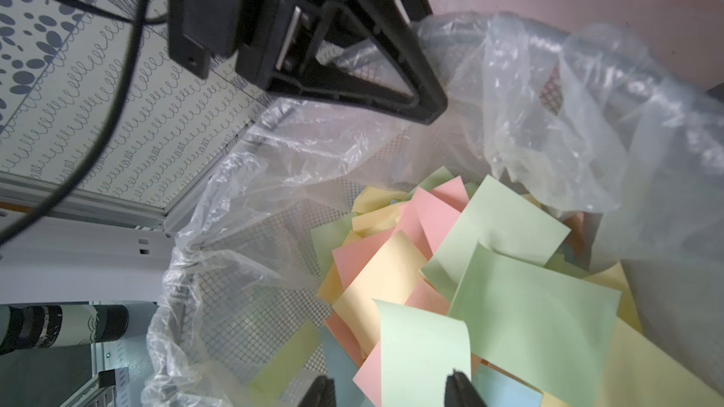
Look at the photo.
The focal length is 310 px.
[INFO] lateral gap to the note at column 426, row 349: right 2 cm
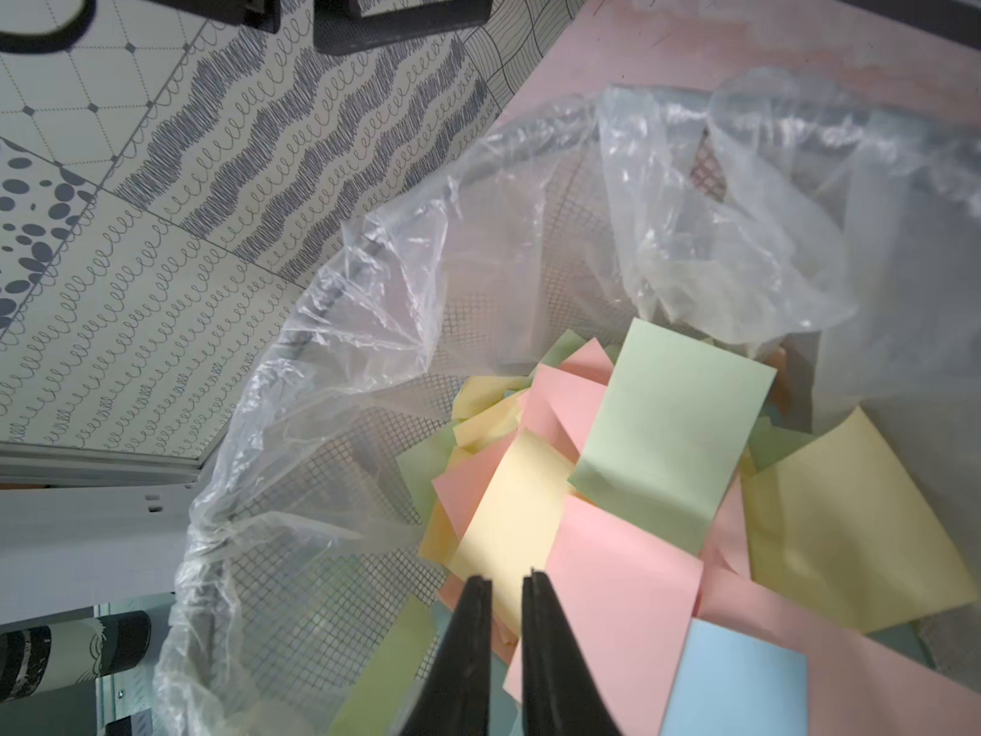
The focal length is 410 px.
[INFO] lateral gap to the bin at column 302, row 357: left 7 cm
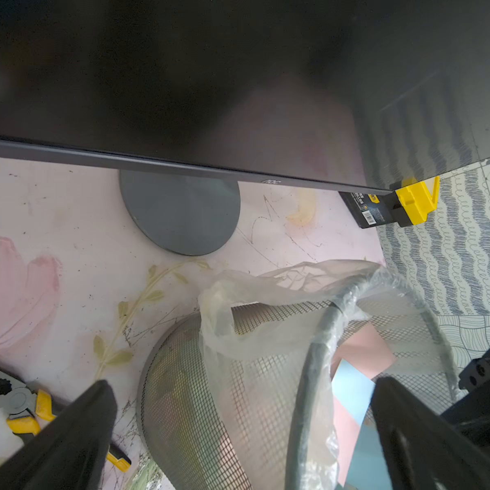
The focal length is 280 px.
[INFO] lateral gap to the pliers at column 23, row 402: left 20 cm
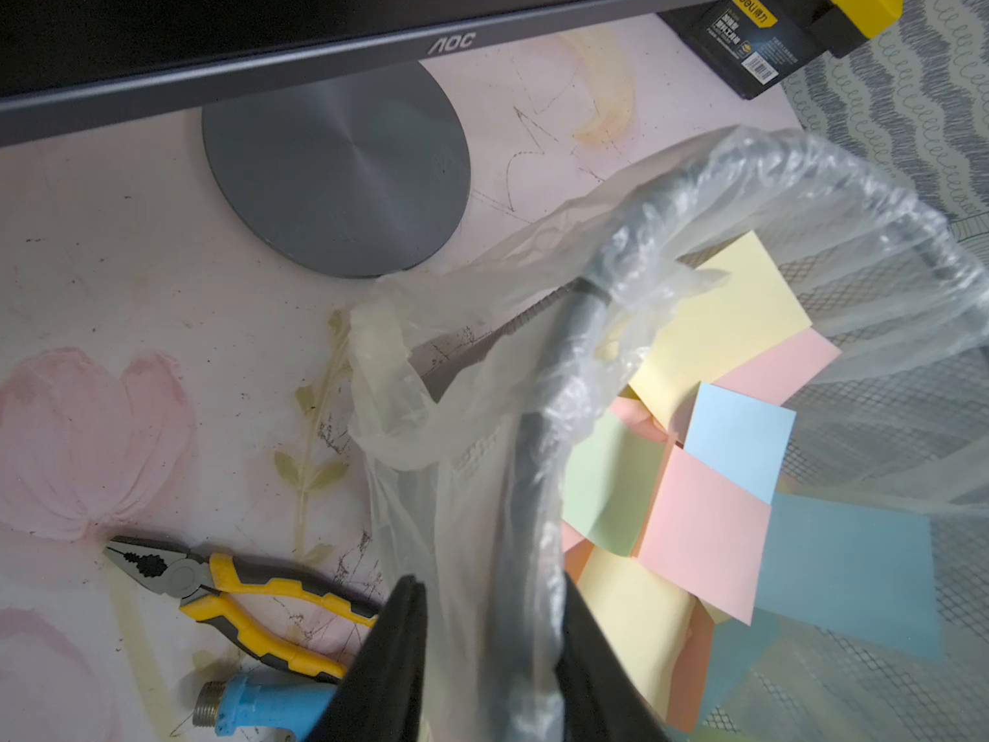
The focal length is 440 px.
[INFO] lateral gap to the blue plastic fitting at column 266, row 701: left 13 cm
